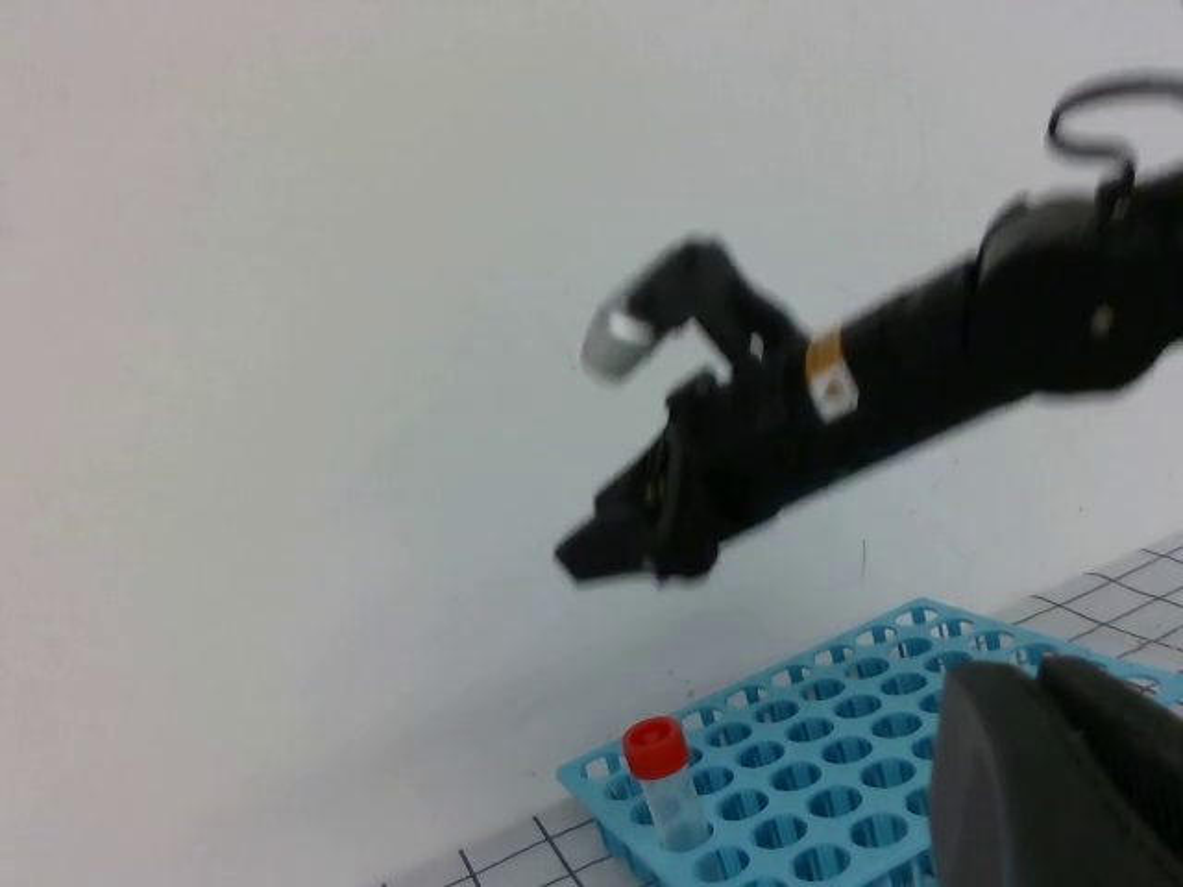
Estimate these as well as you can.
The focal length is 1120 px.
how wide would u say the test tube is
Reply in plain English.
Width-wise, the test tube comes in at 2.4 cm.
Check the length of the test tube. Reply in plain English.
The longest side of the test tube is approximately 6.3 cm.
